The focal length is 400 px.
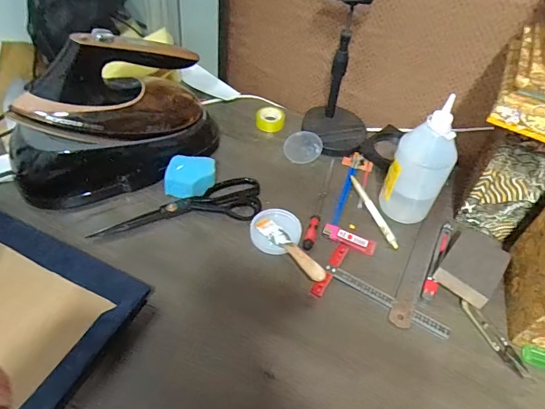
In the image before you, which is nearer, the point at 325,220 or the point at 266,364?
the point at 266,364

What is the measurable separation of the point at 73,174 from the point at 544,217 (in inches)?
24.40

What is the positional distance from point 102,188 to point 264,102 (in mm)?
340

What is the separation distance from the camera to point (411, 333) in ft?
1.567

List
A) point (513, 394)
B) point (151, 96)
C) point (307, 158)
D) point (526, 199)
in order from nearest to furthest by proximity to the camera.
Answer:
point (513, 394) → point (526, 199) → point (151, 96) → point (307, 158)

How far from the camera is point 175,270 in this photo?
520mm

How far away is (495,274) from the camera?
50.9 cm

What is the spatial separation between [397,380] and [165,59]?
1.664 ft

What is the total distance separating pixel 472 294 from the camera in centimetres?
49.6

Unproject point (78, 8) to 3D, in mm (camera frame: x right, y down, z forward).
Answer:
(-334, -339, 693)

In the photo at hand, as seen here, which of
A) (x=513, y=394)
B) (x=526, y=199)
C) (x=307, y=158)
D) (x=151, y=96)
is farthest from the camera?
(x=307, y=158)

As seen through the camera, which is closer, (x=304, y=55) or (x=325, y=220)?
(x=325, y=220)

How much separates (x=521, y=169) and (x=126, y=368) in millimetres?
526

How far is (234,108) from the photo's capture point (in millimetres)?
739

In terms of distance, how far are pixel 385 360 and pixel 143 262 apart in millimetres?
319

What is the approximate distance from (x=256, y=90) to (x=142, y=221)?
14.61 inches

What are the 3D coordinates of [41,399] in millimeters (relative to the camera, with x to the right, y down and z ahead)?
(-222, 187, 389)

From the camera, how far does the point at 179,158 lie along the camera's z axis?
58.4cm

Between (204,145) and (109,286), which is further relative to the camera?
(204,145)

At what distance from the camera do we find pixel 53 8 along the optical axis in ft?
2.190

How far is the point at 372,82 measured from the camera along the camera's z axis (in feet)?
2.249

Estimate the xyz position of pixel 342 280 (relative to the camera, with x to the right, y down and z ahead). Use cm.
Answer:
(9.2, 9.9, 51.9)

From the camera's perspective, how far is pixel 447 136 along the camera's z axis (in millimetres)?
488
